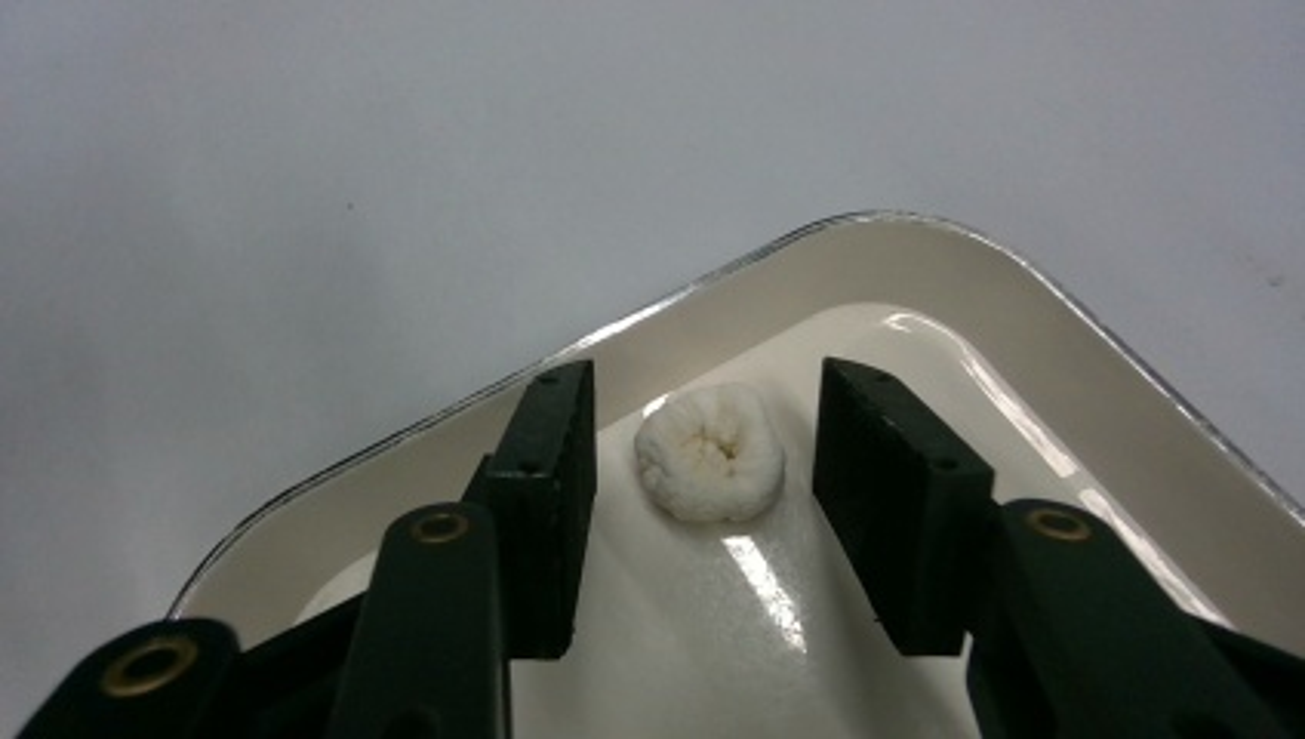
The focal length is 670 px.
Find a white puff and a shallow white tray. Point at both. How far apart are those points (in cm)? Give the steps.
White puff: pixel (709, 454), depth ≈ 10.7 cm
Shallow white tray: pixel (730, 645), depth ≈ 10.2 cm
Difference across the image ≈ 2.9 cm
Depth difference = 10.7 − 10.2 = 0.5 cm
Total distance = √(difference across the image² + depth difference²) = √(2.9² + 0.5²) = 2.9 cm
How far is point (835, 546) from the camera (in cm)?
10.7
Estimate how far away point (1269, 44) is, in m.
0.158
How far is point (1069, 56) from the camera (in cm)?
16.1
